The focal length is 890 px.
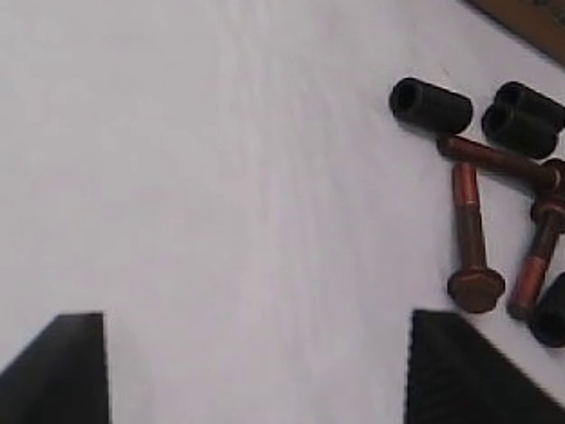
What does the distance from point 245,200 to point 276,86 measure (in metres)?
0.060

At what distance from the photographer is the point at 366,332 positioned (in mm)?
299

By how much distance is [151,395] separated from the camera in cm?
23.5

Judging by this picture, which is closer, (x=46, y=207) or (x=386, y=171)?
(x=46, y=207)

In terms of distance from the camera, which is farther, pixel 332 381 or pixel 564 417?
pixel 332 381

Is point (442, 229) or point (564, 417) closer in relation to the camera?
point (564, 417)

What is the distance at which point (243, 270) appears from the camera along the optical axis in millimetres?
277

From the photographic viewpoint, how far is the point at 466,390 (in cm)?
9.6

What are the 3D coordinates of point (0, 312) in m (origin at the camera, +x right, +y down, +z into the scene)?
(-0.069, 0.024, 0.218)

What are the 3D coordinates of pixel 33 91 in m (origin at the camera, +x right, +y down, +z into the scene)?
(-0.073, -0.035, 0.256)

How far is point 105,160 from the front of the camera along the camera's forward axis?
0.261m

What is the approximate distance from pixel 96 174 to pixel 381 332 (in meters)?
0.111

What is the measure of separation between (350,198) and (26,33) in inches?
5.10

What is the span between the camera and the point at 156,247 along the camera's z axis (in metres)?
0.258

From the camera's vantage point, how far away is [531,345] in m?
0.358

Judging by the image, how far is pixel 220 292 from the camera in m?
0.266

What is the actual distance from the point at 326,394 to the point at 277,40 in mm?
141

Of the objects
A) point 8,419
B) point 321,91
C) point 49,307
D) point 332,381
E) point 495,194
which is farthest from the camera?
point 495,194

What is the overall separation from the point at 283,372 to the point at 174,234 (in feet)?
0.169

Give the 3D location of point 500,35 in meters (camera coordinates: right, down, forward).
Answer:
(0.117, -0.095, 0.479)

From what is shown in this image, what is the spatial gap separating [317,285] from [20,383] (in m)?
0.203

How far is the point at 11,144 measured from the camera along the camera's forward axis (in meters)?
0.243

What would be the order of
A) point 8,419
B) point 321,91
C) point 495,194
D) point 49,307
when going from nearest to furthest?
point 8,419
point 49,307
point 321,91
point 495,194
